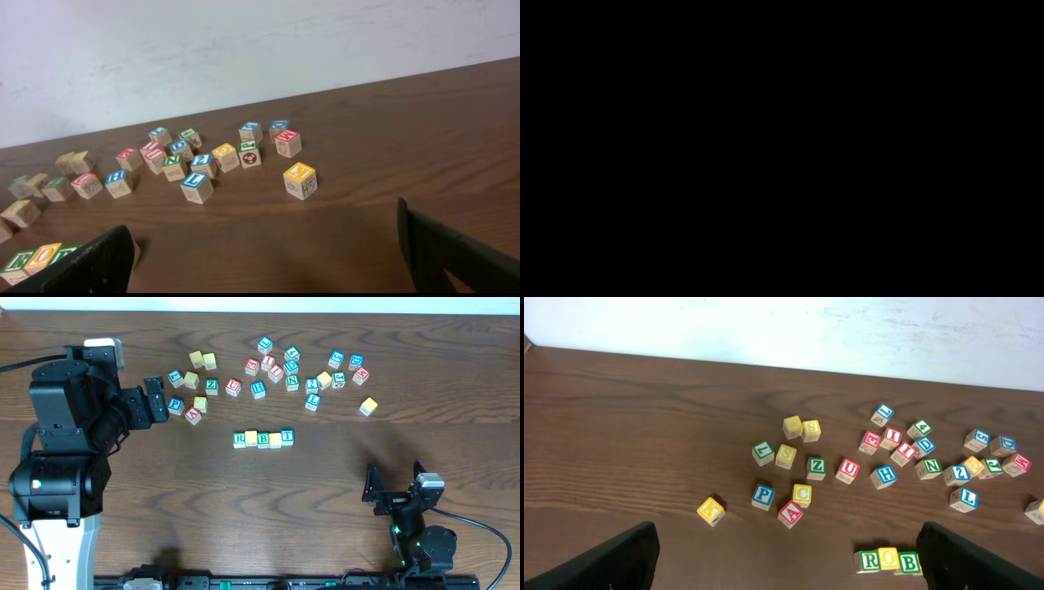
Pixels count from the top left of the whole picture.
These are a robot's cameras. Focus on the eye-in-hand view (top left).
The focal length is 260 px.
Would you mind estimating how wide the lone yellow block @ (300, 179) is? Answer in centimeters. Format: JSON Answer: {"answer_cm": 4.6}
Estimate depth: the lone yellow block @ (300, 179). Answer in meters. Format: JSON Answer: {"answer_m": 0.315}
